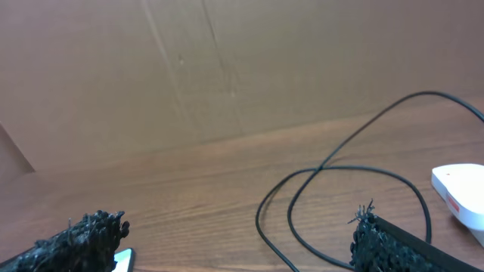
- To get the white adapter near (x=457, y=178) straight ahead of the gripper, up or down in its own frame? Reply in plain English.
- In gripper coordinates, pointing straight at the white adapter near (x=457, y=178) requires the gripper to move down.
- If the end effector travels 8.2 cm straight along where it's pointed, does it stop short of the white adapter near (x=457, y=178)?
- Yes
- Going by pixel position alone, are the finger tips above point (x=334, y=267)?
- Yes.
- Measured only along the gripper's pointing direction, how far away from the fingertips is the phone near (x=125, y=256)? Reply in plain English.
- The along-axis distance from the fingertips to the phone near (x=125, y=256) works out to 19.0 cm.
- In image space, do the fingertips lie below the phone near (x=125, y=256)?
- No.
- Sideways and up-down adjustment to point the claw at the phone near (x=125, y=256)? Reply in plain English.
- Lining the jaws up with the phone near (x=125, y=256) requires a translation of 17.7 cm to the left and 25.5 cm down.
